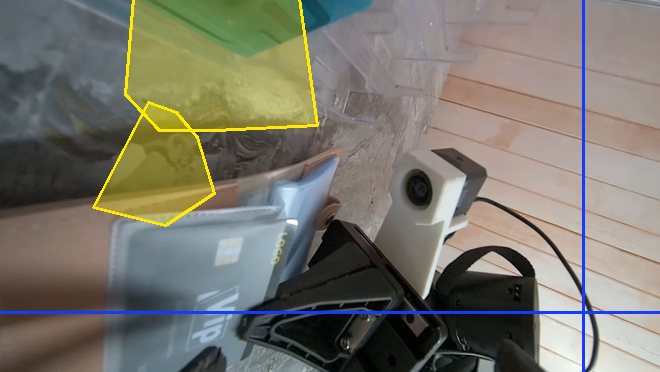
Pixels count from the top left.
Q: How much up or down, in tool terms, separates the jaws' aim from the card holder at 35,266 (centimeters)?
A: up 4.5 cm
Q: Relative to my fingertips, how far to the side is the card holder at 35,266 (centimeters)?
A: left 7.7 cm
